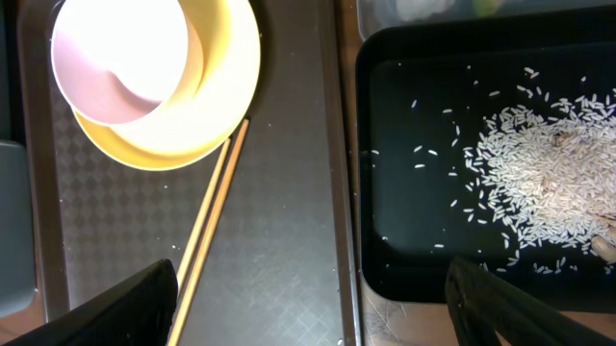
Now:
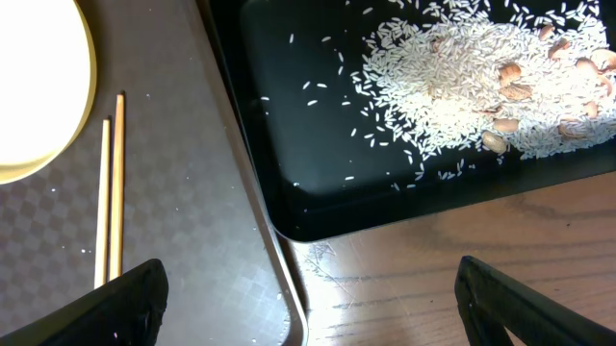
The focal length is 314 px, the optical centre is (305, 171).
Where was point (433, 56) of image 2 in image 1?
[555, 149]
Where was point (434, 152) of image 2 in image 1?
[534, 242]
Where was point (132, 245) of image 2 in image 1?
[217, 254]
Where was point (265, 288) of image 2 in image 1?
[328, 330]
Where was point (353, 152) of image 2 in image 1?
[449, 222]
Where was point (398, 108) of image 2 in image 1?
[505, 190]
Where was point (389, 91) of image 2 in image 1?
[499, 173]
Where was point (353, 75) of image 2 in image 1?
[466, 150]
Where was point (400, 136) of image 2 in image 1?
[501, 219]
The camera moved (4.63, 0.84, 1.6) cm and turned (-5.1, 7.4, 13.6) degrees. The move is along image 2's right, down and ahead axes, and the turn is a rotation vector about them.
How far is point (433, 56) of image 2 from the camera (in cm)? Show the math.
Match in image 1: (555, 149)
Lens distortion: small
With the camera's turn undone = (555, 149) rotated by (5.1, -7.4, -13.6) degrees = (484, 74)
Shift in x = 484 - 433 = 51 px
Pixels from centre = 484 - 305 = 179 px
Depth = (focal length * move right - pixels from centre * move ahead) / shift = (314 * 4.63 - 179 * 1.6) / 51 = (1453.82 - 286.4) / 51 = 1167.42 / 51 = 22.9 cm
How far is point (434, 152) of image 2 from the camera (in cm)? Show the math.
Match in image 1: (534, 242)
Lens distortion: small
With the camera's turn undone = (534, 242) rotated by (5.1, -7.4, -13.6) degrees = (482, 163)
Shift in x = 482 - 434 = 48 px
Pixels from centre = 482 - 305 = 177 px
Depth = (focal length * move right - pixels from centre * move ahead) / shift = (314 * 4.63 - 177 * 1.6) / 48 = (1453.82 - 283.2) / 48 = 1170.62 / 48 = 24.4 cm
